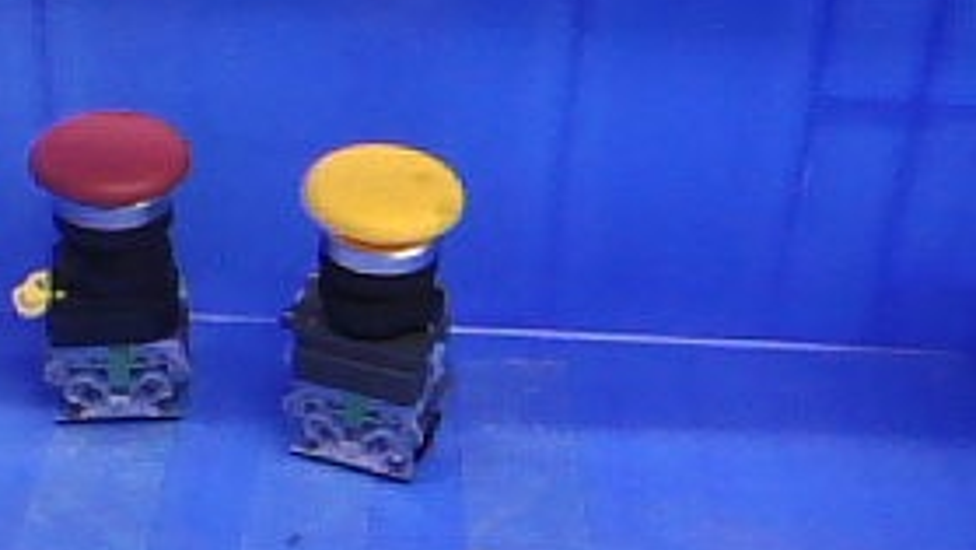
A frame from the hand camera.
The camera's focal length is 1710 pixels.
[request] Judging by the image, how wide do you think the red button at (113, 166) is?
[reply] Approximately 38 millimeters.
